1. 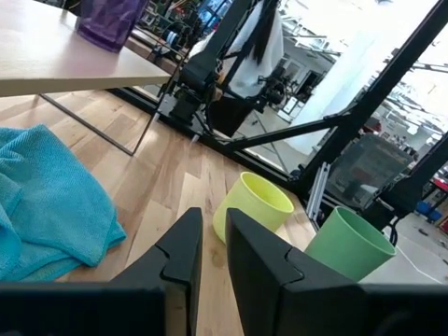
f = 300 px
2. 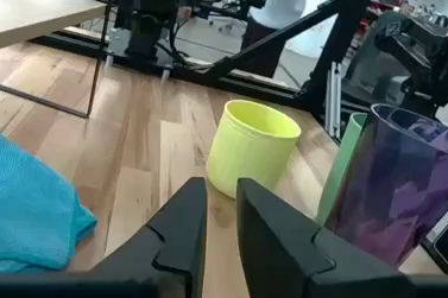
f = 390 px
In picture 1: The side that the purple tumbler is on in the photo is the left.
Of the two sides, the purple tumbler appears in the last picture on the right.
